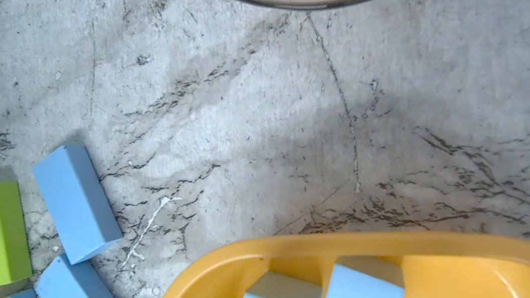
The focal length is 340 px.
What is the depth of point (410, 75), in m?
0.161
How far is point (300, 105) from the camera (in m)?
0.176
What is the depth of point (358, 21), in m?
0.167
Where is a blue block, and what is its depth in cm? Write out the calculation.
Position in the image: (77, 204)
Endpoints: (54, 151), (98, 254)
Apparent size = √((98 - 54)² + (254 - 151)²) = 112 px
True size ≈ 6.3 cm
Distance = focal length × true size / apparent size = 340 × 6.3 / 112 = 19.1 cm
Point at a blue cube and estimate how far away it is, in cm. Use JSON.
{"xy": [365, 289], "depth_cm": 13.8}
